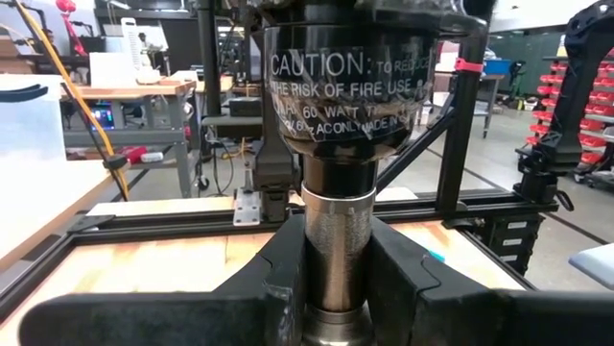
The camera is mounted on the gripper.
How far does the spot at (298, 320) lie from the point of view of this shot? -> Approximately 0.081 m.
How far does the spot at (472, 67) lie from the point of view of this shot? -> Approximately 0.484 m.
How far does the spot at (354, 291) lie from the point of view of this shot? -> Approximately 0.088 m.
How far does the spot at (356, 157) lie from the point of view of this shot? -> Approximately 0.075 m.
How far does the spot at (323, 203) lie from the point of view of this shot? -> Approximately 0.082 m.
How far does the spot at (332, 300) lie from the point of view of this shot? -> Approximately 0.088 m.
